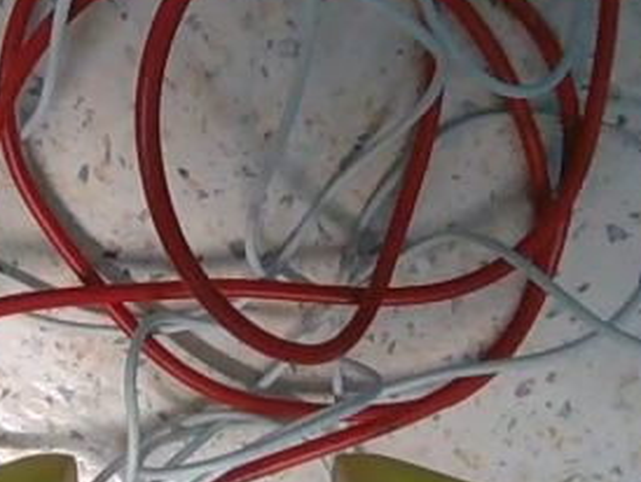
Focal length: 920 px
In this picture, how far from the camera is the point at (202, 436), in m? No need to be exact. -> 0.17
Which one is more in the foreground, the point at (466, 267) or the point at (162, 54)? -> point at (162, 54)
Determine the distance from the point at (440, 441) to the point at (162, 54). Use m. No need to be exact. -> 0.09
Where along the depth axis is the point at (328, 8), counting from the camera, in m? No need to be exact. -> 0.16
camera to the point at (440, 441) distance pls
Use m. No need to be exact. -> 0.19
